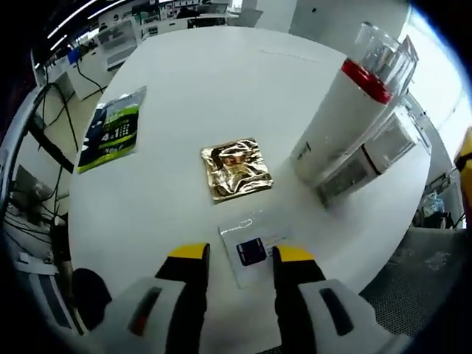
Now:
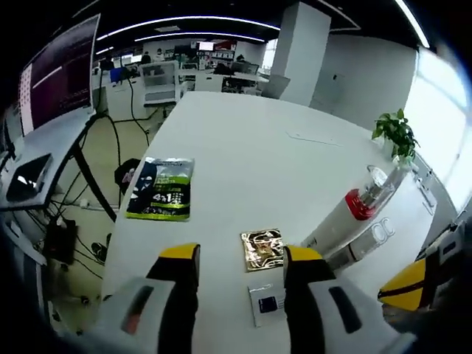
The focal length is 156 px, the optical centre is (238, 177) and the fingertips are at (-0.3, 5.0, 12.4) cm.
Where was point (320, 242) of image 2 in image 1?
[315, 147]
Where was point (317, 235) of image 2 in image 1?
[310, 139]
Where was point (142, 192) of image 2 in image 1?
[92, 140]
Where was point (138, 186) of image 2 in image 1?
[88, 136]
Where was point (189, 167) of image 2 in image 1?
[139, 96]
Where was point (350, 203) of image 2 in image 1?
[352, 73]
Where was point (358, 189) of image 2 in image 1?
[356, 61]
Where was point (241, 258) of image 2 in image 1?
[203, 184]
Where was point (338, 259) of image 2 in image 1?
[347, 172]
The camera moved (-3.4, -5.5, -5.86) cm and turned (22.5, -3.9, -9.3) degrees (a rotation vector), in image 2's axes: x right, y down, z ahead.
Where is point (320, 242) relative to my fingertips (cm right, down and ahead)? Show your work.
Match in image 1: (315, 147)
Lens distortion: too large to triangulate
Depth ≈ 17.7 cm
Right of the camera ≈ 11.1 cm
Down from the camera ≈ 8.8 cm
From the fingertips = (right, down, depth) - fingertips = (11.1, 8.8, 17.7) - (-0.3, 5.0, 12.4) = (11.4, 3.8, 5.3) cm
Would closing now pinch that exact spot? no
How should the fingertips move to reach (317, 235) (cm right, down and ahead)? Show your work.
Match in image 1: (310, 139)
Lens distortion: too large to triangulate
Depth ≈ 18.5 cm
Right of the camera ≈ 10.9 cm
Down from the camera ≈ 8.1 cm
From the fingertips = (right, down, depth) - fingertips = (10.9, 8.1, 18.5) - (-0.3, 5.0, 12.4) = (11.2, 3.1, 6.1) cm
Would closing now pinch that exact spot? no
